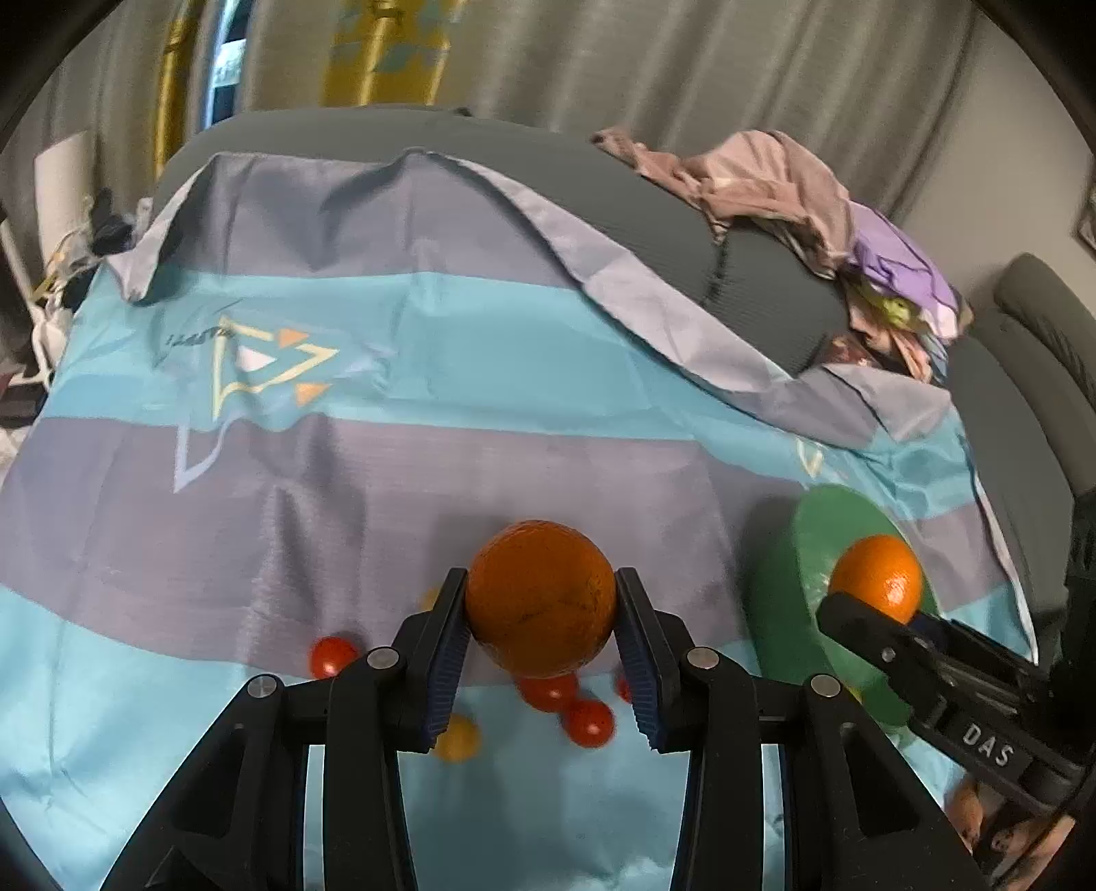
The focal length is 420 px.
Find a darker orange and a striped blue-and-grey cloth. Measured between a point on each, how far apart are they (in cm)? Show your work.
Darker orange: at (540, 596), depth ≈ 9.6 cm
Striped blue-and-grey cloth: at (425, 383), depth ≈ 33.1 cm
Difference in the image plane ≈ 13.9 cm
Depth difference = 33.1 − 9.6 = 23.5 cm
Straight-line distance = √(difference in the image plane² + depth difference²) = √(13.9² + 23.5²) = 27.3 cm
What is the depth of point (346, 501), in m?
0.238
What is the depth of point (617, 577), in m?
0.113
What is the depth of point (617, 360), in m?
0.438
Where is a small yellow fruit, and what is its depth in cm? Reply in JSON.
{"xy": [457, 739], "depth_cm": 16.8}
